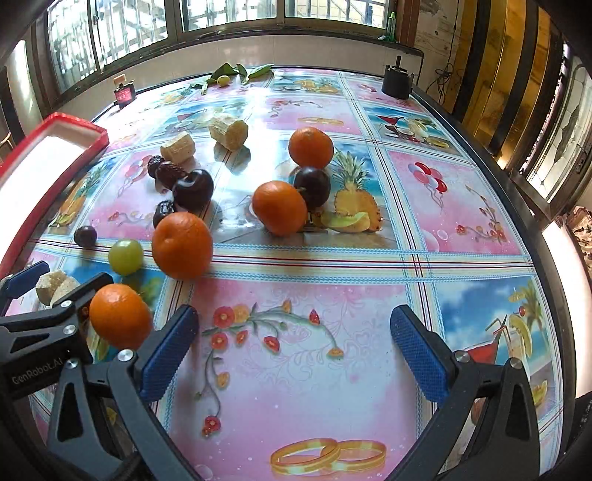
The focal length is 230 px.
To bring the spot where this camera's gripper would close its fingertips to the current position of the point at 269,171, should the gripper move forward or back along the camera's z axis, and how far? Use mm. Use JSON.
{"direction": "forward", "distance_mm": 52}

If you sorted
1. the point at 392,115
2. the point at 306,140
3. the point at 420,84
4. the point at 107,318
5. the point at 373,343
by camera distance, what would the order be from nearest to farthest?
the point at 107,318 < the point at 373,343 < the point at 306,140 < the point at 392,115 < the point at 420,84

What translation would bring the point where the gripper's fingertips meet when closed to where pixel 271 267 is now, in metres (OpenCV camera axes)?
(-0.014, -0.023, 0.001)

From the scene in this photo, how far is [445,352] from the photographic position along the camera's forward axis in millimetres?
63

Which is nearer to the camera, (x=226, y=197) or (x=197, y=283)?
(x=197, y=283)

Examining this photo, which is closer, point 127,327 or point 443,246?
point 127,327

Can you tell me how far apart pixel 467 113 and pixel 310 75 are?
1081 mm

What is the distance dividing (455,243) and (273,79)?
433 millimetres

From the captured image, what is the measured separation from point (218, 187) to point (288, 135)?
3.93 inches

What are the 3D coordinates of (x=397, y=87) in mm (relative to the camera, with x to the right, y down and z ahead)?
(197, -296, 322)

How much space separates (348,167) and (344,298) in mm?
121

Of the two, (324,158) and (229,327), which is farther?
(324,158)

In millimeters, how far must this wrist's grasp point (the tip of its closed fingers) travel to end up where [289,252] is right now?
32

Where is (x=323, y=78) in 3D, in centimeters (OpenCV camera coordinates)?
(6.1, -34.1, 37.7)

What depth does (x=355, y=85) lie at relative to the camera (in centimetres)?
36.3

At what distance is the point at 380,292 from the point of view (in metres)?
0.120

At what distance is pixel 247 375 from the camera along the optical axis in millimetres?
95

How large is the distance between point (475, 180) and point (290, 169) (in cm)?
21.2

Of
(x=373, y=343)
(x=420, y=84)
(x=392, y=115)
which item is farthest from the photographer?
(x=420, y=84)

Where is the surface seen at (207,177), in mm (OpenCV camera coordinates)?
(-59, -46, 145)

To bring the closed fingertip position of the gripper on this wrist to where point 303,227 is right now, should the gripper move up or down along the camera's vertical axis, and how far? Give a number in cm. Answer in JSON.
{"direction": "up", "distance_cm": 4.7}

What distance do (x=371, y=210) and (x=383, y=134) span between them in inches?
5.42

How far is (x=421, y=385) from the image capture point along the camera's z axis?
0.066 m

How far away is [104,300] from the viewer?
0.078 m

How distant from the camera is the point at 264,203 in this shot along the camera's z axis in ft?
0.406

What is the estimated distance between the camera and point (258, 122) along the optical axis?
240mm

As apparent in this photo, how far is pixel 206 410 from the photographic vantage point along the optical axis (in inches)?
3.22
